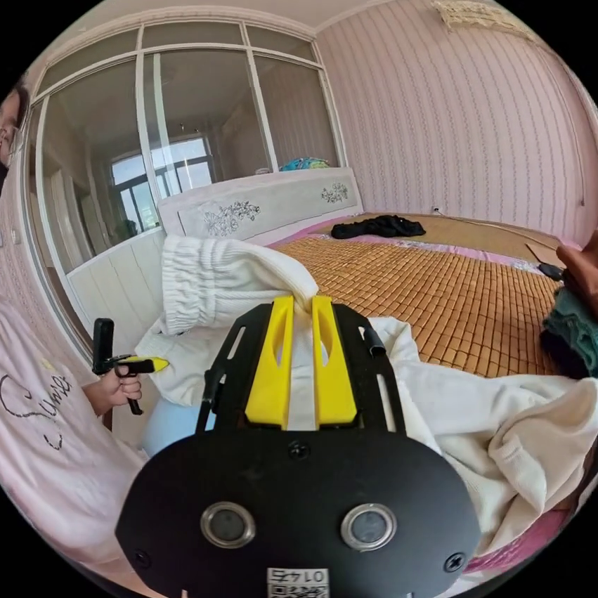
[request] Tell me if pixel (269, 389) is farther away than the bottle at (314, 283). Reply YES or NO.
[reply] bottle not visible
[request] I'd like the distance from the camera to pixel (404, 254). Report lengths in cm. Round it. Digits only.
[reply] 76
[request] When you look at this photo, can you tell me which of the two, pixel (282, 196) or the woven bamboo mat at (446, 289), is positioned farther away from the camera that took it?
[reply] pixel (282, 196)
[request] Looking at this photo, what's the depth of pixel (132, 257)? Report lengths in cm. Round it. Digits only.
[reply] 100
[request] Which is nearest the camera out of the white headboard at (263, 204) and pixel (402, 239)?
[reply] pixel (402, 239)
